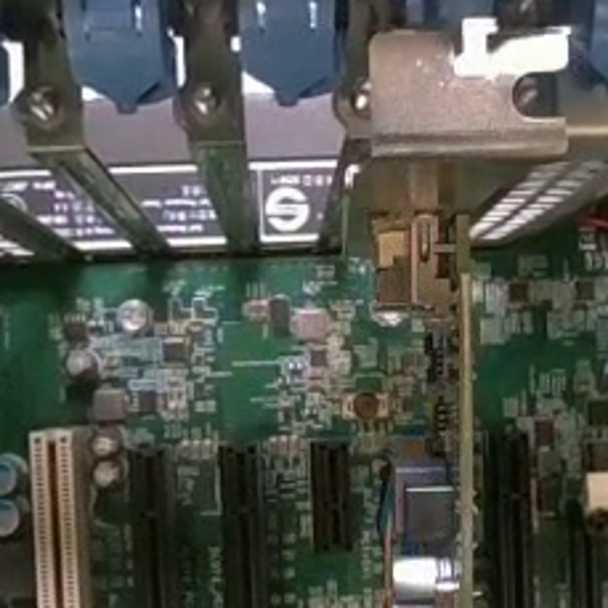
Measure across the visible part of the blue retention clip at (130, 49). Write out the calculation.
True size: about 1.2 cm
Edges: (69, 52), (175, 47)
Size in pixels = sqrt((175 - 69)^2 + (52 - 47)^2) = 106 px
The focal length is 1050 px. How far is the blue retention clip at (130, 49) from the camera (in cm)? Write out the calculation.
Distance from the camera = focal length * true size / size in pixels = 1050 * 1.2 / 106 = 11.9 cm
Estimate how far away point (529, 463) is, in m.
0.240
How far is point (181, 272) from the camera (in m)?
0.243
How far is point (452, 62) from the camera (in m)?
0.130
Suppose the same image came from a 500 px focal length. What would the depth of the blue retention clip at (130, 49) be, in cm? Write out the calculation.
Distance from the camera = focal length * true size / size in pixels = 500 * 1.2 / 106 = 5.7 cm
